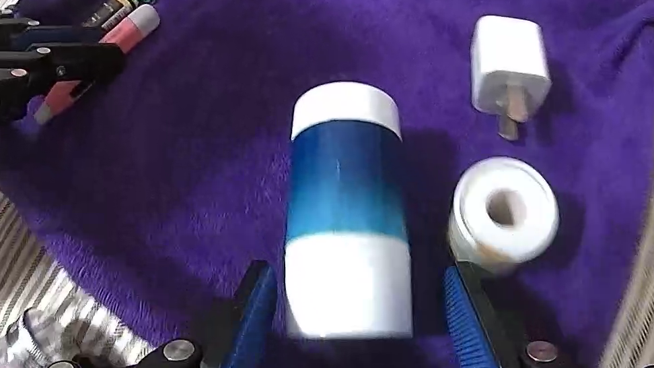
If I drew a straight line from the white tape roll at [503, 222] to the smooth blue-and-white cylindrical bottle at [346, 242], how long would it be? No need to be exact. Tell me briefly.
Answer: Somewhere around 2 in.
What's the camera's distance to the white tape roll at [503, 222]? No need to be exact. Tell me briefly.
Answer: The white tape roll at [503, 222] sits about 5 in away.
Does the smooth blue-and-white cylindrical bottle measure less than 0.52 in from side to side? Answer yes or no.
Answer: no
